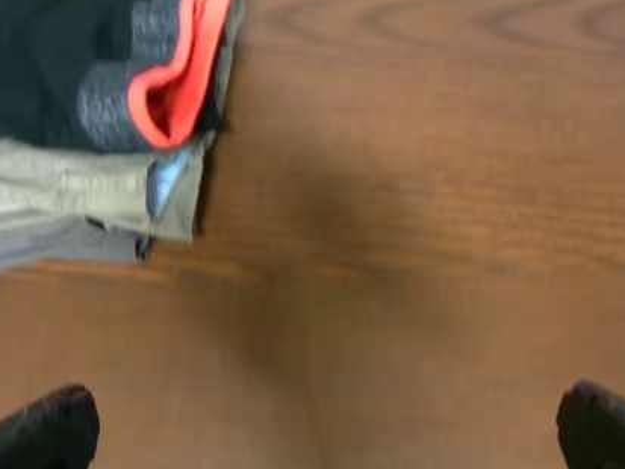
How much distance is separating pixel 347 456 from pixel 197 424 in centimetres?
9.4

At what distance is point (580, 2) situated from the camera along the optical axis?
46.6 centimetres

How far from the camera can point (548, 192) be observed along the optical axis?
0.375 meters

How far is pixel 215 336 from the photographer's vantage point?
1.080 ft

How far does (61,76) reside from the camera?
11.64 inches

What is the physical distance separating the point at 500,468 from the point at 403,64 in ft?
1.070

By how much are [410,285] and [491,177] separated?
114 millimetres

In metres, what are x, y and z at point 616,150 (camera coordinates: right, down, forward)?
(0.250, -0.069, 0.391)

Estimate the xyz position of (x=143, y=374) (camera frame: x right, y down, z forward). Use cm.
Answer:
(-10.9, 9.0, 31.9)

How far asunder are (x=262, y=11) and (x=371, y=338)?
32.1 centimetres

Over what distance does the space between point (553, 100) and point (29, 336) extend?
0.443m

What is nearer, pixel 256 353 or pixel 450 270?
pixel 256 353

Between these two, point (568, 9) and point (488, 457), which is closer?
point (488, 457)

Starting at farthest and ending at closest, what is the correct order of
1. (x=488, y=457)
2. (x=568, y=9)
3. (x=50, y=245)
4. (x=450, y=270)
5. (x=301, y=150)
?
1. (x=568, y=9)
2. (x=301, y=150)
3. (x=450, y=270)
4. (x=50, y=245)
5. (x=488, y=457)

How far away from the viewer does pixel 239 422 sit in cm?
30.6

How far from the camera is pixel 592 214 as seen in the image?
0.367 meters

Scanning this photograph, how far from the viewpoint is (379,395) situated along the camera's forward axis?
1.024 ft

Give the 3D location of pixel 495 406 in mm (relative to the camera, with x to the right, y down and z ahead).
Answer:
(117, 110, 308)

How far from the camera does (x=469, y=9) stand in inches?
18.18

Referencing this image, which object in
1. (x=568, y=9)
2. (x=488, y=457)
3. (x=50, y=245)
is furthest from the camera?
(x=568, y=9)

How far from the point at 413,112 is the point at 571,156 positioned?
0.132m

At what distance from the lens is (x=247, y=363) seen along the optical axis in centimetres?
32.1

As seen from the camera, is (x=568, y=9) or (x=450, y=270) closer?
(x=450, y=270)
